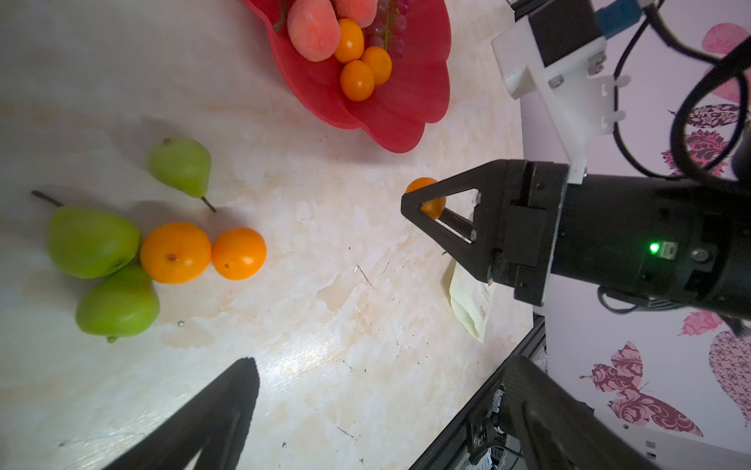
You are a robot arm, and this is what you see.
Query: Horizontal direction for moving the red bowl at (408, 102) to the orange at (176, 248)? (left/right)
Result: left
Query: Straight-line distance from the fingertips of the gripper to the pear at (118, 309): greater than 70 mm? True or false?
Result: true
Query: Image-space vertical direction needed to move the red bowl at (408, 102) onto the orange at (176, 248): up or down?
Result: down
